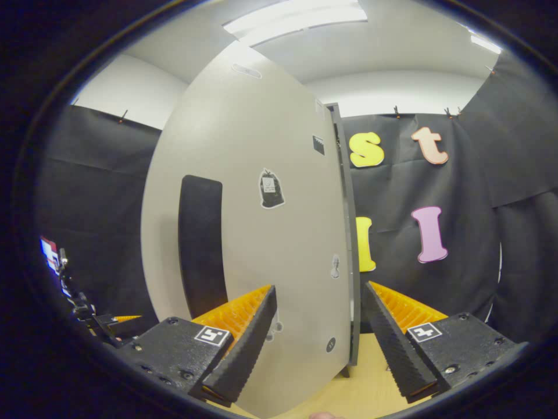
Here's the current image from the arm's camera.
(1) Guess how far the point at (278, 342) is from the lens.
(a) 89 millimeters (b) 377 millimeters (c) 184 millimeters
Solution: c
(2) Say the depth of the point at (283, 99).
(a) 173 millimeters (b) 289 millimeters (c) 483 millimeters (d) 807 millimeters
Solution: b
(3) For the point at (264, 308) and the point at (401, 202), which is farther from the camera?
(a) the point at (401, 202) (b) the point at (264, 308)
Solution: a
(4) Pick the farther one: the point at (325, 141) or the point at (282, 192).
(a) the point at (325, 141) (b) the point at (282, 192)
Solution: a
(5) Guess how far the point at (236, 119) is from the lens.
(a) 205 millimeters (b) 65 millimeters (c) 115 millimeters
Solution: a
(6) What's the as-the-crow-flies distance from the point at (236, 119) to the point at (282, 192)?
(a) 57 millimeters (b) 26 millimeters (c) 12 millimeters (d) 125 millimeters
Solution: d
(7) Distance between the point at (278, 342) and the point at (401, 202) please
(a) 1674 millimeters (b) 848 millimeters (c) 429 millimeters
Solution: b
